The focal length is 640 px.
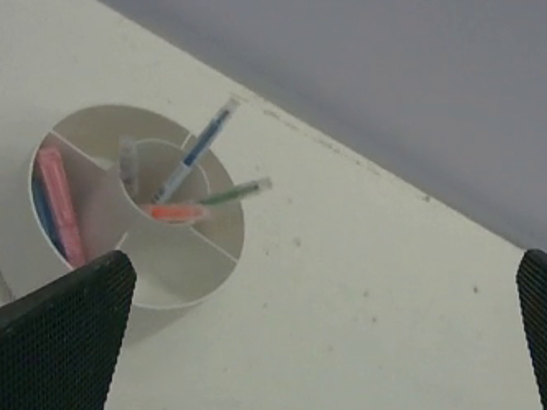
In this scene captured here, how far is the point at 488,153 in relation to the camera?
76.9 cm

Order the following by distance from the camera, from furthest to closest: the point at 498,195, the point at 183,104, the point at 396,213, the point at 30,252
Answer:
the point at 498,195 > the point at 396,213 > the point at 183,104 > the point at 30,252

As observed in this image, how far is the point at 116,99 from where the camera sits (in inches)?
22.69

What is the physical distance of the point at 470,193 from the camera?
0.82 meters

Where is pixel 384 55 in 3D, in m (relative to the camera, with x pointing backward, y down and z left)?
(-0.668, -0.159, -0.118)

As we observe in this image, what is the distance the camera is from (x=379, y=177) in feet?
2.45

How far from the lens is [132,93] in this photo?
591 millimetres

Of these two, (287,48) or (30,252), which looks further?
(287,48)

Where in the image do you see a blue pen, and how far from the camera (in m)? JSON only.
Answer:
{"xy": [203, 144], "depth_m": 0.417}

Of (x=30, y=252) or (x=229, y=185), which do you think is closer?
(x=30, y=252)

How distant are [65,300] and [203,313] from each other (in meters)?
0.41

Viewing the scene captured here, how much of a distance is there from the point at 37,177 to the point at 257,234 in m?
0.24

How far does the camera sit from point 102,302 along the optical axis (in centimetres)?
13.9

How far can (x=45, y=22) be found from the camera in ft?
1.88

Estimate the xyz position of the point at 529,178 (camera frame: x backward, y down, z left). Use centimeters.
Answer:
(-79.8, -3.4, -33.1)

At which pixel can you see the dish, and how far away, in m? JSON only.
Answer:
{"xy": [27, 267], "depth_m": 0.398}

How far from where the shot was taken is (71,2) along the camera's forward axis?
602 millimetres

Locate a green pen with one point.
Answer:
[241,190]

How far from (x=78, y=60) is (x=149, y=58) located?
7.2 cm

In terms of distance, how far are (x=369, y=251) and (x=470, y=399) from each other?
0.612 ft
